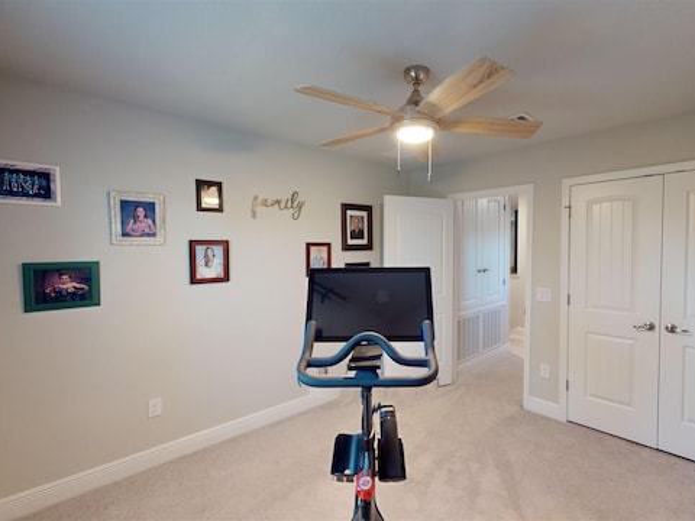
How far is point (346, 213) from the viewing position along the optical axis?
3748 mm

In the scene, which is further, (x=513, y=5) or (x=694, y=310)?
(x=694, y=310)

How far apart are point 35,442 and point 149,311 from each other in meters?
0.88

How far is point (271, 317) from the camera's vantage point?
3245mm

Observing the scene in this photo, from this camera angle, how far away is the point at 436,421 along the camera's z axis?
10.1 ft

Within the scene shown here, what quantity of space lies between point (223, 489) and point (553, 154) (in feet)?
11.3

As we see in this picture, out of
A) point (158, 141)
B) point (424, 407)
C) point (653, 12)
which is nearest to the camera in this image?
point (653, 12)

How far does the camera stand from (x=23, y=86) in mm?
2202

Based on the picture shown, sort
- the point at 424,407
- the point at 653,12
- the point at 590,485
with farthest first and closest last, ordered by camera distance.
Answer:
1. the point at 424,407
2. the point at 590,485
3. the point at 653,12

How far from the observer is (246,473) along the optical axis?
2.48 meters

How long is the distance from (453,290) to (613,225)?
1671mm

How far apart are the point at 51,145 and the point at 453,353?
370 cm

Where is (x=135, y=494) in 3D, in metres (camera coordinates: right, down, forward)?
(-1.24, 1.39, 2.35)

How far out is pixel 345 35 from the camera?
1605mm

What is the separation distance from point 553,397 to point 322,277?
9.12 ft

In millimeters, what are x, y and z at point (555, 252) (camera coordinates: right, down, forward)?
(1801, -68, 3066)

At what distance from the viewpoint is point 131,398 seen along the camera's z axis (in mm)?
2578

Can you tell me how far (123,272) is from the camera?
2535 mm

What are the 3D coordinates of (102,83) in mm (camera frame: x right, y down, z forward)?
(-1342, -983, 2214)

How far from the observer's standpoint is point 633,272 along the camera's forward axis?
2.61 m

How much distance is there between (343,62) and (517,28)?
2.62 ft

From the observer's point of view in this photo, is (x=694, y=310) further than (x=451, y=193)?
No

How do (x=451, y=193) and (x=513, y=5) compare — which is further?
(x=451, y=193)
